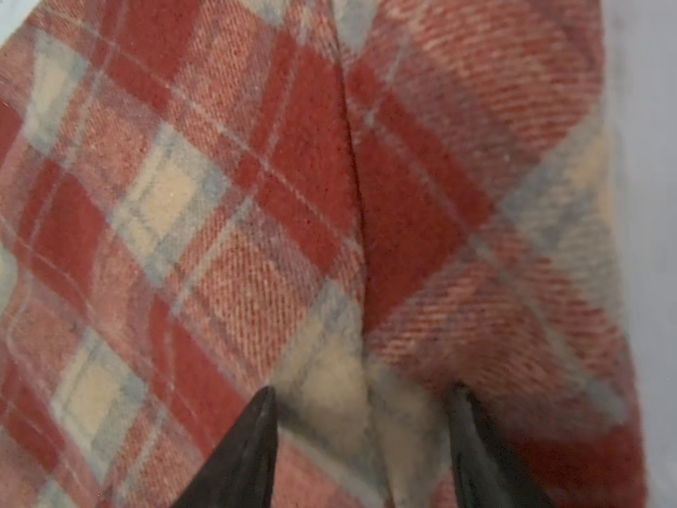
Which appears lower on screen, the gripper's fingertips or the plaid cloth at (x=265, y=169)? the gripper's fingertips
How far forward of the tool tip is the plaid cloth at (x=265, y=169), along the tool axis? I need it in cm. 3.4
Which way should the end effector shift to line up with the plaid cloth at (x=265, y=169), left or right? left
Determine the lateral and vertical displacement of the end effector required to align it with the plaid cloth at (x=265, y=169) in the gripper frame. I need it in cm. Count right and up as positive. [-3.0, 4.9]
